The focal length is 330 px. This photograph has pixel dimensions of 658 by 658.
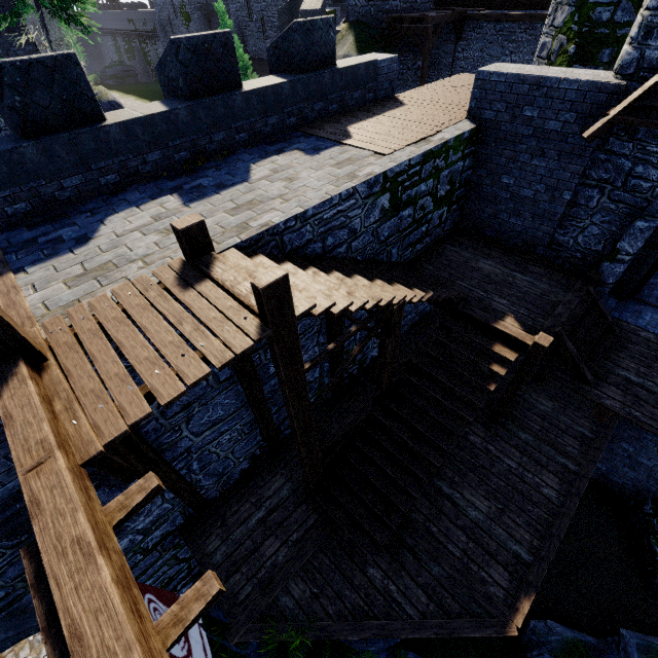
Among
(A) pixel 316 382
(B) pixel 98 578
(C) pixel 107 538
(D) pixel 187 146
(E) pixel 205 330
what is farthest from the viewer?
(A) pixel 316 382

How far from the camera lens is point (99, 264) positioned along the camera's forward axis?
4.67m

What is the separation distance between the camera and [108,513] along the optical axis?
229 cm

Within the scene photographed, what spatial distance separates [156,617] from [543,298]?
8880 mm

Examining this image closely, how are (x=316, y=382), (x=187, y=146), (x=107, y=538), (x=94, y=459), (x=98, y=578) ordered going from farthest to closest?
(x=316, y=382)
(x=187, y=146)
(x=94, y=459)
(x=107, y=538)
(x=98, y=578)

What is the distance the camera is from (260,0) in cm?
3369

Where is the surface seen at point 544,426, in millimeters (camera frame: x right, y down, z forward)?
(5836, 2632, 8914)

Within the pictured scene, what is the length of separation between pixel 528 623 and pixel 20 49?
3647cm

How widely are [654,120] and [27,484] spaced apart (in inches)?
377

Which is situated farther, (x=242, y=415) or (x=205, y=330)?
(x=242, y=415)

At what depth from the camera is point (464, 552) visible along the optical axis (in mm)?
7074

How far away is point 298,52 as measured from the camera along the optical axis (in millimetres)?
7875

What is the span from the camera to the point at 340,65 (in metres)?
8.79

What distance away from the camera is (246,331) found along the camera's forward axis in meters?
3.37

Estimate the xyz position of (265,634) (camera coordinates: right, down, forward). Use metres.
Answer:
(-1.21, 5.87, 6.31)

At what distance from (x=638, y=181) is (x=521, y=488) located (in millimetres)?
7193

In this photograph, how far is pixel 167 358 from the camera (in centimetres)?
317

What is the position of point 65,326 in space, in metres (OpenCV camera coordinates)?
(-2.85, -0.03, 3.55)

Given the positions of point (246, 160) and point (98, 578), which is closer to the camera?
point (98, 578)

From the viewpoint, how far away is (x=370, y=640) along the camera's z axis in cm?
643

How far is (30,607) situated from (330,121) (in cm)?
1185

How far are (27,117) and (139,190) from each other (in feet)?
5.78
